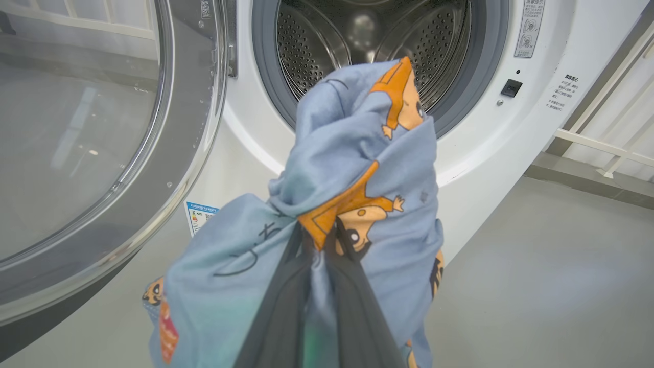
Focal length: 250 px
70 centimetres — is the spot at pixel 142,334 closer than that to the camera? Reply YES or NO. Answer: YES.
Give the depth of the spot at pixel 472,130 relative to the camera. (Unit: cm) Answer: 36.4 centimetres.
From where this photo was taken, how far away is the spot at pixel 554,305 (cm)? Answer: 60.1 centimetres.
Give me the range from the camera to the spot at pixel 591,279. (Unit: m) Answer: 0.691 metres.
